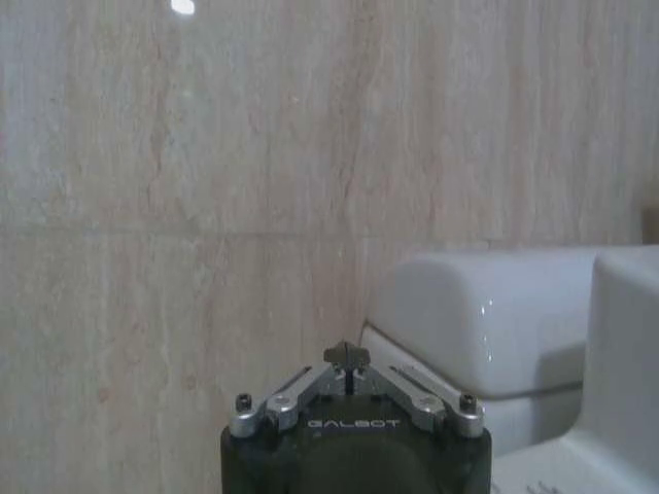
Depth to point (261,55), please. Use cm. Depth: 26.3 cm.
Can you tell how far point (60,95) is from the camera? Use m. Close to 0.213 m.
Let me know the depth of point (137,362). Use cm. Around 23.1 cm.
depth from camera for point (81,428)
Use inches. I'd estimate 8.6 in.
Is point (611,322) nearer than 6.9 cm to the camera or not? no
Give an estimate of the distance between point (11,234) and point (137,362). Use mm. 94 mm
